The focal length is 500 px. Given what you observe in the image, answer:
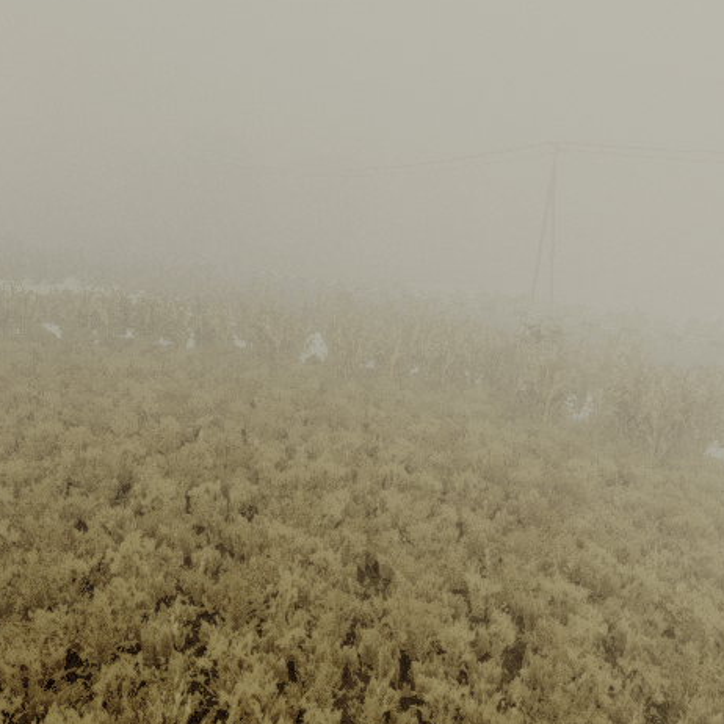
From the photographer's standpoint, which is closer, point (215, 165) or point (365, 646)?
point (365, 646)

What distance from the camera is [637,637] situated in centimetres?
615

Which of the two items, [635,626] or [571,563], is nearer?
[635,626]

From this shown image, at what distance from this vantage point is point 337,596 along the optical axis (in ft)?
19.9

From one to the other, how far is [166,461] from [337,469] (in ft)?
10.2

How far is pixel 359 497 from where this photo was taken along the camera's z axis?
8.86 m

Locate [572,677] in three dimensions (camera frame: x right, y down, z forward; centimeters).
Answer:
(231, 347, 593)

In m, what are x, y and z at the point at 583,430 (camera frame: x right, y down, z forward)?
(5.55, 1.68, 13.07)

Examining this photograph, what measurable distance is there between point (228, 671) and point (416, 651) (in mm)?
2064

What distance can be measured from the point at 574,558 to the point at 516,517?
1.12 m

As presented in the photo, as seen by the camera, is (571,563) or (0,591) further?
(571,563)

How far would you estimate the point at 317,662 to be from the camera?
17.8 ft

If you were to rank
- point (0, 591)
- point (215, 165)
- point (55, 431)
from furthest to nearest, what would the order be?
point (215, 165)
point (55, 431)
point (0, 591)

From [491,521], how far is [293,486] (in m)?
3.46

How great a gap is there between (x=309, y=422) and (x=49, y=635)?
24.7 ft

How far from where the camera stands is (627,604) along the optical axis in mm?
6952

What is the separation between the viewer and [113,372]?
14146 mm

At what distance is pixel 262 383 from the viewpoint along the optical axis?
1448 centimetres

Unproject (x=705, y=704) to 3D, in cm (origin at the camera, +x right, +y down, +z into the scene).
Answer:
(345, 343, 548)

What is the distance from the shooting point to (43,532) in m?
6.43

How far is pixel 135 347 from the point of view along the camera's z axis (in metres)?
16.3

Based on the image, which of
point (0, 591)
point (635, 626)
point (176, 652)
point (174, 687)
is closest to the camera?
point (174, 687)
